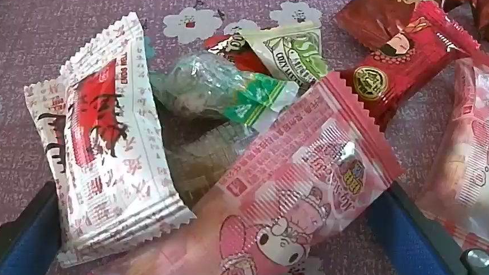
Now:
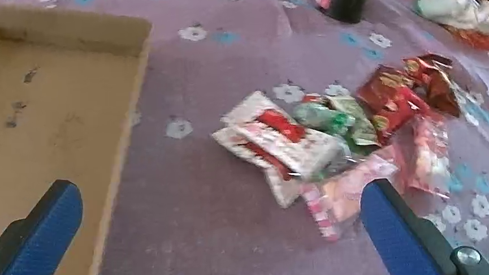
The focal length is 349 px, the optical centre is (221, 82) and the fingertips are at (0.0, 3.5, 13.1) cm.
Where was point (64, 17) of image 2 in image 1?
out of view
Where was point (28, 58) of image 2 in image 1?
out of view
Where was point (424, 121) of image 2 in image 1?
[476, 75]
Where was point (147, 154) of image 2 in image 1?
out of view
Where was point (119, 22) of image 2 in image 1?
out of view
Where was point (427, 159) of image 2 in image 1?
[467, 168]
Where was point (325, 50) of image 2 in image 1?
out of view
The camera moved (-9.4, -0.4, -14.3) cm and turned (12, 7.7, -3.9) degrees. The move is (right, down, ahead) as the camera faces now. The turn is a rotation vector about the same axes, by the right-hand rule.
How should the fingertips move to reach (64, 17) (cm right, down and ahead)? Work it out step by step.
Same point in image 1: out of view, so can't triangulate
Estimated depth ≈ 28.1 cm
Right of the camera ≈ -13.8 cm
Down from the camera ≈ -5.7 cm
Offset = (right, down, depth) - fingertips = (-13.8, -5.7, 28.1) - (0.0, 3.5, 13.1) = (-13.8, -9.2, 15.0) cm
Between the fingers? no
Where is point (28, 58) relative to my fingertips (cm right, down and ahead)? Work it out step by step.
Same point in image 1: out of view, so can't triangulate
Estimated depth ≈ 27.6 cm
Right of the camera ≈ -17.1 cm
Down from the camera ≈ -2.2 cm
Offset = (right, down, depth) - fingertips = (-17.1, -2.2, 27.6) - (0.0, 3.5, 13.1) = (-17.1, -5.7, 14.5) cm
Between the fingers? no
